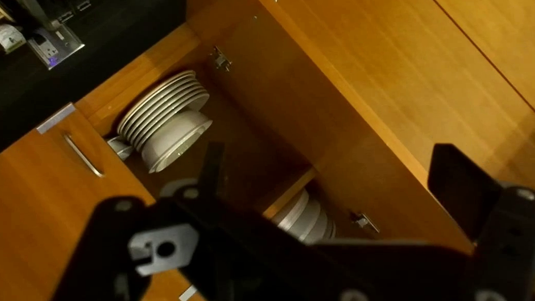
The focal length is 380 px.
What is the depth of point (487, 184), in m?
0.13
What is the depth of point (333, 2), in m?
0.84
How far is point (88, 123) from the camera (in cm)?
71.9
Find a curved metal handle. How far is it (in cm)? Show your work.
Position in the image: (67, 137)
Edges: (63, 133), (101, 177)
Size in the image = sqrt((101 - 63)**2 + (177 - 133)**2) = 58 px
Physical size ~ 10.7 cm
Distance = focal length * physical size / size in the image = 380 * 10.7 / 58 = 70.1 cm
